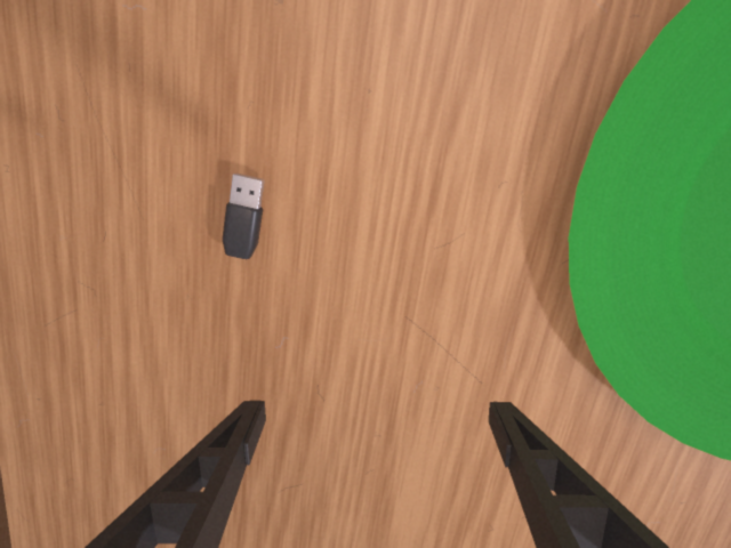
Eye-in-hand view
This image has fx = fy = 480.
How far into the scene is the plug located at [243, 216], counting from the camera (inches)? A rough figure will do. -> 8 inches
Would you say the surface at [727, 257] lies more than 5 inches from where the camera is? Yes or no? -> yes
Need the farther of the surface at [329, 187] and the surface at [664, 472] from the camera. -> the surface at [664, 472]
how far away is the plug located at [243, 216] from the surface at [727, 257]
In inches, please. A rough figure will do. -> 8 inches
